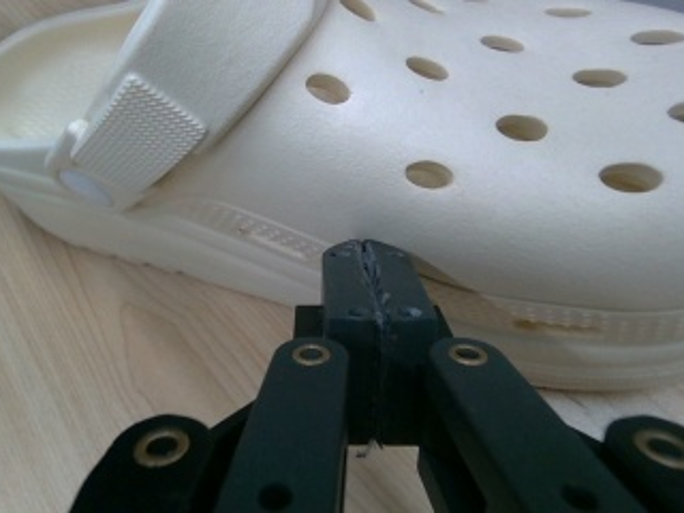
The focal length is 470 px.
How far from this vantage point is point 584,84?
12.3cm

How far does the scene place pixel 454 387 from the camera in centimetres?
6.4

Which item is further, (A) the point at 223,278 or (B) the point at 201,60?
(A) the point at 223,278

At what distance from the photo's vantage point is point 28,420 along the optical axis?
0.502 ft

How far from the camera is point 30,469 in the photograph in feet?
0.474

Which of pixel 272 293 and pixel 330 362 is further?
pixel 272 293

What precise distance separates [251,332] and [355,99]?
0.088 m

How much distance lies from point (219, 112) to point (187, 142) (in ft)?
0.044

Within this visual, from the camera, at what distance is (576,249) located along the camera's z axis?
0.087 meters

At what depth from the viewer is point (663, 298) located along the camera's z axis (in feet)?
0.291

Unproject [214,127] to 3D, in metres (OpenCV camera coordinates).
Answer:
(-0.030, -0.030, 0.107)

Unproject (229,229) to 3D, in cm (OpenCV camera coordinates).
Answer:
(-3.1, -0.7, 12.8)

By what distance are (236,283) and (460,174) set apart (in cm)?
9.3

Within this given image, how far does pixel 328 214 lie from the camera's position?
10.4 centimetres

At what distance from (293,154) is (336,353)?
46 millimetres

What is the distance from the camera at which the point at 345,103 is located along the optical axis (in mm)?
98

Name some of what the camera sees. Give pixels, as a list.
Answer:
- clog (514, 137)

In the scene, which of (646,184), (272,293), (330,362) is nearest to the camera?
(330,362)
